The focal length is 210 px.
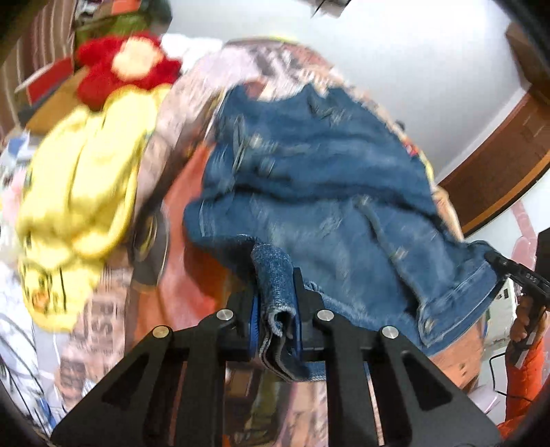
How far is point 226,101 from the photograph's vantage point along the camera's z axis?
30.2 centimetres

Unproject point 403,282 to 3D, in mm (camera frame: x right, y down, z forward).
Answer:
(132, 64, 184)

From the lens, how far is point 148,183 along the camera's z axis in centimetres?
21.2

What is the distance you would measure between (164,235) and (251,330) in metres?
0.18

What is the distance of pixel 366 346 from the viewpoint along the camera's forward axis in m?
0.06

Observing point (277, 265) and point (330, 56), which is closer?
point (277, 265)

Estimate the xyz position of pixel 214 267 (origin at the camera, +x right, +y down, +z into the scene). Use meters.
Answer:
(-0.061, 0.045, 0.198)

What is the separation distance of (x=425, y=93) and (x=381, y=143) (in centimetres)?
158.8

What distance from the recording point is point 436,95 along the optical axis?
114.9 centimetres

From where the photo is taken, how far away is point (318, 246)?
0.738 ft

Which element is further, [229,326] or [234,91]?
[234,91]

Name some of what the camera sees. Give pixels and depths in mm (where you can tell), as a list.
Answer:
- yellow plush garment (79, 193)
- printed orange cover (193, 193): 240 mm
- blue denim jacket (320, 193): 270 mm
- red plush toy (124, 72): 263 mm

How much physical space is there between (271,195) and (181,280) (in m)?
0.14

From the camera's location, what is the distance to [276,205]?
24.4 cm

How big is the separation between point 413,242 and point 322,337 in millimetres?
260

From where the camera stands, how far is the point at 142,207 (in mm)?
209

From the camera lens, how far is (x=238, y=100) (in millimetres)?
295

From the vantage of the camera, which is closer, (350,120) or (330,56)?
(350,120)
